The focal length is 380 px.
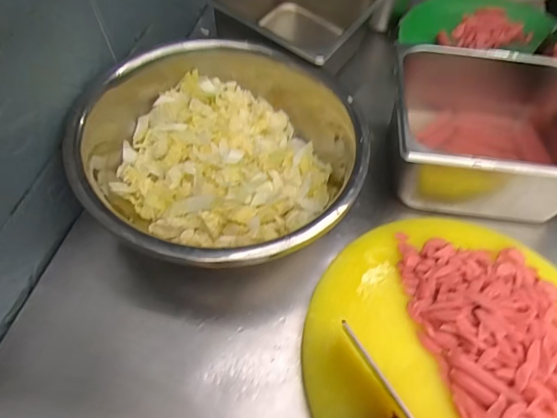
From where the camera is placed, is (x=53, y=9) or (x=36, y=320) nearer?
(x=53, y=9)

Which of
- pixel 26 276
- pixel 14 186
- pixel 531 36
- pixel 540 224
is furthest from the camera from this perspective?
pixel 531 36

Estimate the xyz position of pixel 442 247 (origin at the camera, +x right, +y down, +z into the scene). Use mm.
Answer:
(223, 52, 503)

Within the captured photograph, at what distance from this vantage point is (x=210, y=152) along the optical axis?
1.793ft

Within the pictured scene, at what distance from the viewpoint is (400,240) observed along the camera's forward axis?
0.537 m

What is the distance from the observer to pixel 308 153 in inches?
23.59

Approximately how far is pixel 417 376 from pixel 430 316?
7.3 cm

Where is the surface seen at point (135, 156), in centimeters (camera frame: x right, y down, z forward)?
(-20.5, -7.5, 56.0)

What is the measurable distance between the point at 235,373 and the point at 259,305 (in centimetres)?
9.5

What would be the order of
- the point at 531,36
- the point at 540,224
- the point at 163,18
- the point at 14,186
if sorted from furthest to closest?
the point at 531,36
the point at 163,18
the point at 540,224
the point at 14,186

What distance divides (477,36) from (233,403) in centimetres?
79.0

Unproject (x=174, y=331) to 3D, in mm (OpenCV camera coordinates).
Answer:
(-126, 149, 469)

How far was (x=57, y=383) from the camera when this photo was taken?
0.527m

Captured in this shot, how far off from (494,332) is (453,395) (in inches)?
3.43

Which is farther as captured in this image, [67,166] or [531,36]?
[531,36]

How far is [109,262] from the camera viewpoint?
578 millimetres

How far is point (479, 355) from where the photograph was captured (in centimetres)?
42.5

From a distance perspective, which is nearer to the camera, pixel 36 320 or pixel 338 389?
pixel 338 389

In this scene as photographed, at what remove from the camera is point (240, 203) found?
20.19 inches

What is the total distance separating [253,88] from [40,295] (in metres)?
0.442

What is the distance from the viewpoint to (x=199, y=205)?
1.675 ft

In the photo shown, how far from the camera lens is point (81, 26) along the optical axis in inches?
18.51

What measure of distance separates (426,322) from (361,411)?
13.3 centimetres
